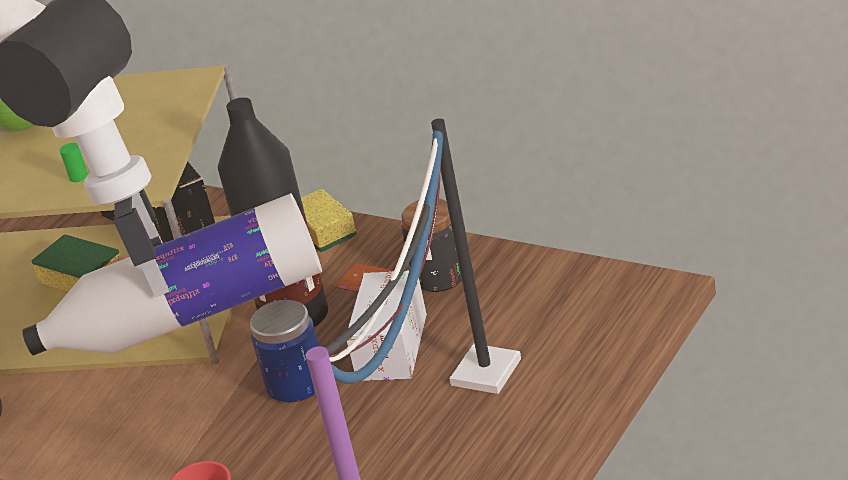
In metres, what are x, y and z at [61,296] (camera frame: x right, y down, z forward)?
(-0.482, 0.075, 2.394)

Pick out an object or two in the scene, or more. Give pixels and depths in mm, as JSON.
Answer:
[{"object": "cylinder", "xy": [73, 162], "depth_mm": 2149}, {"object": "jar", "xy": [284, 349], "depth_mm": 2084}]

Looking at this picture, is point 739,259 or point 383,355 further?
point 739,259

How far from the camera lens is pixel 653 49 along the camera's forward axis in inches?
156.63

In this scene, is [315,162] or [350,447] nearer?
[350,447]

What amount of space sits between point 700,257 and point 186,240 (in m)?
1.643

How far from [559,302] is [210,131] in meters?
1.945

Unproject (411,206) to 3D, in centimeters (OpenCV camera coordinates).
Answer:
(-1.6, -4.2, 225.1)

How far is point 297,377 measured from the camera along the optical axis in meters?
2.109

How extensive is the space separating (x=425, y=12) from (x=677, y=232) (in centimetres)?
116.8

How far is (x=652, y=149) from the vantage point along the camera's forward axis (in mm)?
3642

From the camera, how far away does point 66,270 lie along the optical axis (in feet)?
7.786

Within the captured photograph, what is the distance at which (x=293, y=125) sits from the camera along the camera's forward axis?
3.974m

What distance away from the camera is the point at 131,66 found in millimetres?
4346

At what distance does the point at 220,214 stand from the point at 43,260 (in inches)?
10.09

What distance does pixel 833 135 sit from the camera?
3570 mm

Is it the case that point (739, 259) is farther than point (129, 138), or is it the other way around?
point (739, 259)

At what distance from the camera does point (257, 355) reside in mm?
2111
